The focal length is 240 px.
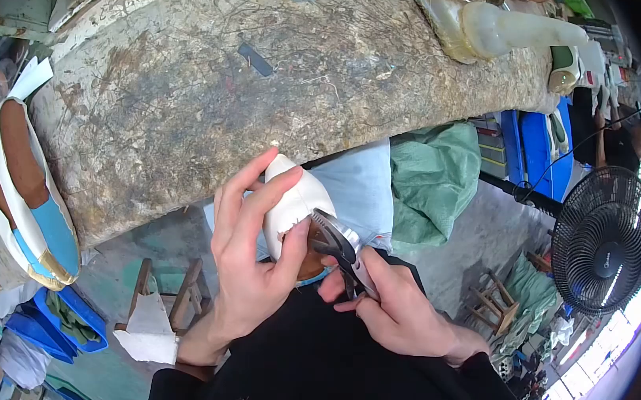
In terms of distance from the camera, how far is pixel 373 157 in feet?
1.453

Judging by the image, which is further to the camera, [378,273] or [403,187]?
[403,187]

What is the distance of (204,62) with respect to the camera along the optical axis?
7.24 inches

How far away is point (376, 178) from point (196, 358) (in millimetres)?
434

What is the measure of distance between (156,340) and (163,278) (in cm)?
47.5

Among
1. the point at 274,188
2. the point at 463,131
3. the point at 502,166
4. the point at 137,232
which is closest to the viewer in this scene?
the point at 274,188

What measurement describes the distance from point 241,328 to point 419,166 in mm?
726

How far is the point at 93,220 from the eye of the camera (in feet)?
0.648

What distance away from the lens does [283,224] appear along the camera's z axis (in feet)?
0.608

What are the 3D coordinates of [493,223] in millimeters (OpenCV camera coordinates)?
(1273, 167, 1449)

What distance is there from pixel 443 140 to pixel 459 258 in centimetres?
110.5

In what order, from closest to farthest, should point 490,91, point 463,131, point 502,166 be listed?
point 490,91 → point 463,131 → point 502,166

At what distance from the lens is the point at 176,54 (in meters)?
0.172

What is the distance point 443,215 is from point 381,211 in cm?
36.6

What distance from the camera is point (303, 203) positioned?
18.5 cm

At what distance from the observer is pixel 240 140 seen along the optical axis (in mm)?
220

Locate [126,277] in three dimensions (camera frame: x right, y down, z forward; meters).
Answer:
(-1.019, 0.421, 0.946)

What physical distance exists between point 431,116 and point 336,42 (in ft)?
0.470

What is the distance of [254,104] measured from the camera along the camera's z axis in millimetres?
211

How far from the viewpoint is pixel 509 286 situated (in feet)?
6.368

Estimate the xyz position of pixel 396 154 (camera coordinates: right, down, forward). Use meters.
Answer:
(0.246, -0.144, 0.752)

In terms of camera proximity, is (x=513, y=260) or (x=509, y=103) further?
(x=513, y=260)
